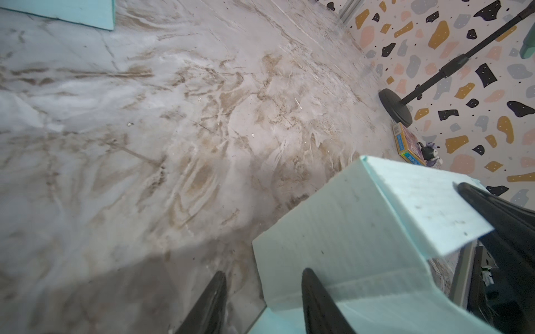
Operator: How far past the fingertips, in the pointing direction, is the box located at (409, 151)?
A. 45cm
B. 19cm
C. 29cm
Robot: C.
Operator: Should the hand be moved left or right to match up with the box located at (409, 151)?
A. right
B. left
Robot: A.
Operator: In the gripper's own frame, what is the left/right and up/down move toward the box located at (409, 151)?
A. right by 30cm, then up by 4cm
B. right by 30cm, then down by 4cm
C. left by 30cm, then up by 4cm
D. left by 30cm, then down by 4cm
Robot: B.
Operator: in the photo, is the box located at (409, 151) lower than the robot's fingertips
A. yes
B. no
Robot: B.
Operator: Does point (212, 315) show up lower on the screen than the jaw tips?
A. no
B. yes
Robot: B.
